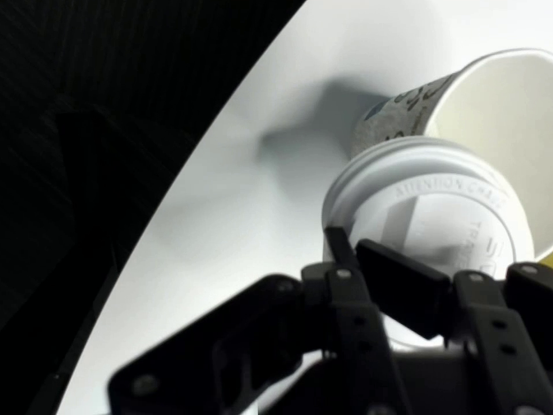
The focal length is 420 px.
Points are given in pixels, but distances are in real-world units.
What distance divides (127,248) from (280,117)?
84.8 centimetres

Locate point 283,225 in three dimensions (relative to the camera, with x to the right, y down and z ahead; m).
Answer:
(0.004, 0.012, 0.273)

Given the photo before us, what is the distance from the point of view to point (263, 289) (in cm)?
11.8

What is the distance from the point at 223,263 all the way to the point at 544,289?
190 millimetres

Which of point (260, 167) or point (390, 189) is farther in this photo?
point (260, 167)

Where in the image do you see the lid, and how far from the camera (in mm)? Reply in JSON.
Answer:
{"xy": [452, 225], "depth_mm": 159}

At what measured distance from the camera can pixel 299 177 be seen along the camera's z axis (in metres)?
0.27

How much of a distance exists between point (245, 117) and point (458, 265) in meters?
0.15

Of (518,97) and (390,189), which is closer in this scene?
(390,189)

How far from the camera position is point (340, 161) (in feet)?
0.89

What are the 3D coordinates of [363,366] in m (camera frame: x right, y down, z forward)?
(0.017, 0.031, 0.082)

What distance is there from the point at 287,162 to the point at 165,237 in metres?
0.09

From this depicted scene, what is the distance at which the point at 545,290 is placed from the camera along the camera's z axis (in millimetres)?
115

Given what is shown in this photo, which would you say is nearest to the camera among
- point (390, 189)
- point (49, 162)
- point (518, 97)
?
point (390, 189)

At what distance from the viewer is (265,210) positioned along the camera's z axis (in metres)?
0.27

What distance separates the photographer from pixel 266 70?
9.83 inches

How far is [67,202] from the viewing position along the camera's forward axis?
0.96m

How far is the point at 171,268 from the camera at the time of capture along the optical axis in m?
0.27
